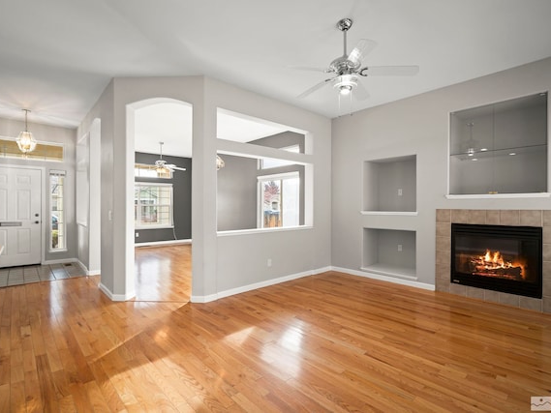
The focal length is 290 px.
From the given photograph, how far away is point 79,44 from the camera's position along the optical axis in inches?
127

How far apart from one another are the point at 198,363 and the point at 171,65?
11.0ft

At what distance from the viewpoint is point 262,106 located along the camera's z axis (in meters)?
4.61

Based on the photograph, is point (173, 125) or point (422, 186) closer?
point (422, 186)

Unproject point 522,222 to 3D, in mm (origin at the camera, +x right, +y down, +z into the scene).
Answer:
(3097, 206, 3614)

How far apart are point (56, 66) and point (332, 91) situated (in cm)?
368

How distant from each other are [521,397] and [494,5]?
10.3 ft

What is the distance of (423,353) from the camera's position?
8.35 feet

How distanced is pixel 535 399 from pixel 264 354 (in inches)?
76.3

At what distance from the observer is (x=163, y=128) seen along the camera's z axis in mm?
6634

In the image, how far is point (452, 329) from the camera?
3.04 m

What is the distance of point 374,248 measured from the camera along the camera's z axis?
5.55 meters

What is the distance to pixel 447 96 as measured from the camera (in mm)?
4239

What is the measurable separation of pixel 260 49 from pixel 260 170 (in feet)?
17.2

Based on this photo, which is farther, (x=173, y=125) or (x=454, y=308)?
(x=173, y=125)

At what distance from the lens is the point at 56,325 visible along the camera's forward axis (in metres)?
3.19

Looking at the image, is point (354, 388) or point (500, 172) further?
point (500, 172)

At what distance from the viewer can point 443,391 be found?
203cm

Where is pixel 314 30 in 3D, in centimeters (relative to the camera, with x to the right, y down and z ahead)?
(39, -176, 291)

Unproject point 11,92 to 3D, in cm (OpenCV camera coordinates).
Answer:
(-408, -176, 458)

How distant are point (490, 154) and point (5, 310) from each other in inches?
262

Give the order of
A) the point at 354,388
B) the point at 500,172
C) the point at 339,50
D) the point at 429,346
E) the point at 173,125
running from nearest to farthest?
the point at 354,388
the point at 429,346
the point at 339,50
the point at 500,172
the point at 173,125

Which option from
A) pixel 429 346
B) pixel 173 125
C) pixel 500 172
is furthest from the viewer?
pixel 173 125
